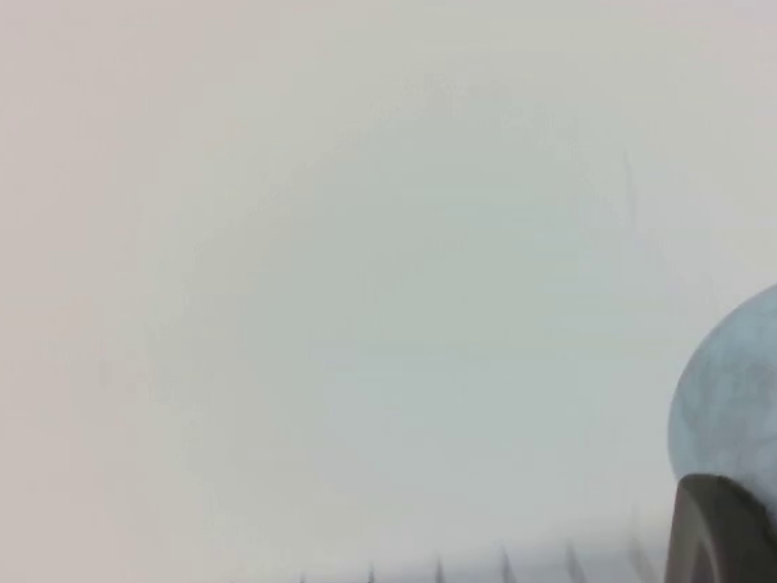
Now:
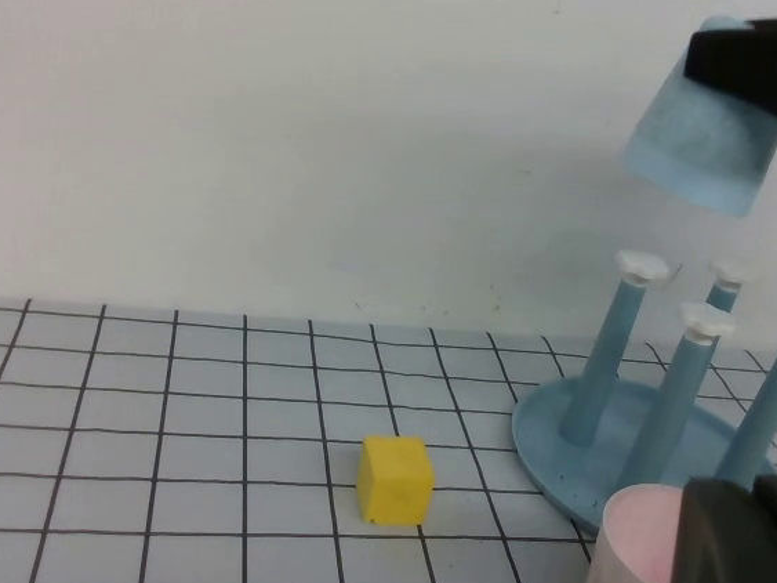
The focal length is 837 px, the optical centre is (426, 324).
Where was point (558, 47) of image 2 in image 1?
[602, 252]
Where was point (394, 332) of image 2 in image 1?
[497, 565]
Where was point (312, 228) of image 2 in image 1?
[389, 481]
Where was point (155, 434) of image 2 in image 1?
out of view
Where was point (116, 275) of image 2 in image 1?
[204, 573]
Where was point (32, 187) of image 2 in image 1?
[107, 510]
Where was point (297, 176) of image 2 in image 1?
[363, 436]
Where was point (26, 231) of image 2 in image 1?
[109, 552]
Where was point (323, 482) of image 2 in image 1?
out of view
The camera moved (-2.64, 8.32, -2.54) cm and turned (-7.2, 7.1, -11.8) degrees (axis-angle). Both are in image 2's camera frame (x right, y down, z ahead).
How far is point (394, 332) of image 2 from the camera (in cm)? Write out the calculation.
Match in image 1: (497, 565)
Lens distortion: small
Corrected for the turn = (497, 565) rotated by (7.2, -7.1, 11.8) degrees = (354, 454)
Parallax in y = 454 − 332 = 122 px
Pixels from centre = 454 − 324 = 130 px
Depth = (focal length × move down − pixels from centre × move ahead) ÷ parallax = (837 × 8.32 − 130 × (-2.54)) ÷ 122 = (6963.84 − (-330.2)) ÷ 122 = 7294.04 ÷ 122 = 59.8 cm
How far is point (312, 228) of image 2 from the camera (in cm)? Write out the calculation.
Match in image 1: (389, 481)
Lens distortion: small
Corrected for the turn = (389, 481) rotated by (7.2, -7.1, 11.8) degrees = (265, 355)
Parallax in y = 355 − 228 = 127 px
Pixels from centre = 355 − 324 = 31 px
Depth = (focal length × move down − pixels from centre × move ahead) ÷ parallax = (837 × 8.32 − 31 × (-2.54)) ÷ 127 = (6963.84 − (-78.74)) ÷ 127 = 7042.58 ÷ 127 = 55.5 cm
